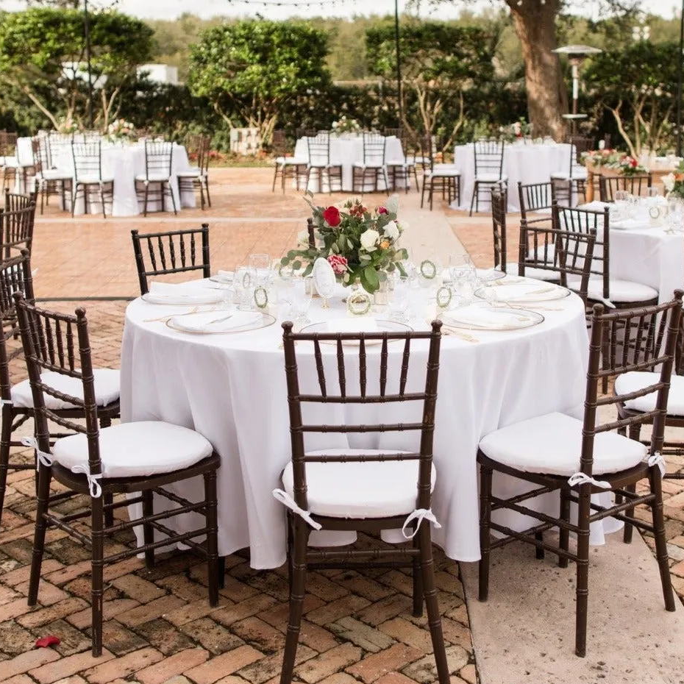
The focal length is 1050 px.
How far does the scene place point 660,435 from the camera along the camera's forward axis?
3.32m

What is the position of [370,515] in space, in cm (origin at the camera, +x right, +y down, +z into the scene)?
(8, 48, 291)

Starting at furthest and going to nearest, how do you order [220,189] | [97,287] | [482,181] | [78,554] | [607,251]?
[220,189]
[482,181]
[97,287]
[607,251]
[78,554]

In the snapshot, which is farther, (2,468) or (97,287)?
(97,287)

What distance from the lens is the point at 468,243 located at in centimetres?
1076

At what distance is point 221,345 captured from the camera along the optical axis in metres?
3.37

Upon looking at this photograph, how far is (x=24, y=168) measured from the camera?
49.4 feet

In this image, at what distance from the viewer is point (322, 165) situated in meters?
15.3

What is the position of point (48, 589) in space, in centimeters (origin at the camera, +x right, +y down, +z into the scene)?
(-99, 83, 358)

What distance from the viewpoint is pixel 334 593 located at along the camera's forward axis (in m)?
3.52

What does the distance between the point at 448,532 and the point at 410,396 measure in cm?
69

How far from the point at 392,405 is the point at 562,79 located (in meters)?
16.5

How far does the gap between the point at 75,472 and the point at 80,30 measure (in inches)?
781

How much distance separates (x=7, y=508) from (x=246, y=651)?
1.57m

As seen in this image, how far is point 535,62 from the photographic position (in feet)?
59.7

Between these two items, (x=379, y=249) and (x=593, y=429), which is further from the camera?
(x=379, y=249)

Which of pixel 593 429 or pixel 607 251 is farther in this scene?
pixel 607 251

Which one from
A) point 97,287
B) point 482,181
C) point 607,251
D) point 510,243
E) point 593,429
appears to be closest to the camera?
point 593,429

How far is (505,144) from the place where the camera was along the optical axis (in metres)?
13.5

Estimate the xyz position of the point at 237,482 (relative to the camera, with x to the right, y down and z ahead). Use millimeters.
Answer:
(-343, 458, 3461)

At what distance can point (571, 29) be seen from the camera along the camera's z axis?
67.2 ft

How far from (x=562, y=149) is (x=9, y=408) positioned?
34.9 feet

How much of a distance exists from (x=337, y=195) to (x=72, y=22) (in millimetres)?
8634
